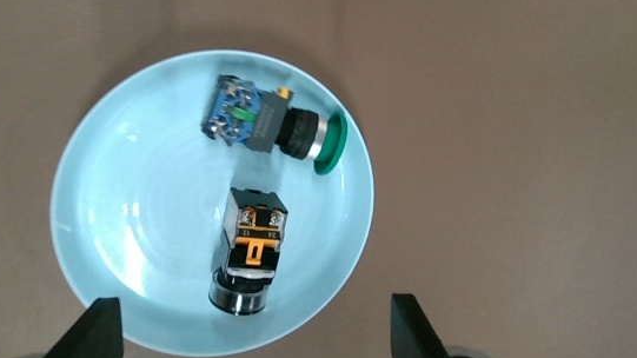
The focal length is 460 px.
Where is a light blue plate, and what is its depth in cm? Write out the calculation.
Location: (132, 221)
Opposite edges: (92, 107), (334, 297)
Size in the image = √((334 - 92)² + (297 - 107)²) = 308 px
True size ≈ 18.8 cm
Distance = focal length · true size / size in the image = 460 · 18.8 / 308 = 28.1 cm
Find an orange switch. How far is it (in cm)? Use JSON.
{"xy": [257, 244], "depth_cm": 25.1}
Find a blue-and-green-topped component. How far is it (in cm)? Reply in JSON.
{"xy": [249, 119], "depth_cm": 24.5}
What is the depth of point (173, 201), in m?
0.271
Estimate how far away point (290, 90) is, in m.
0.271
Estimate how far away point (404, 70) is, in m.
0.296
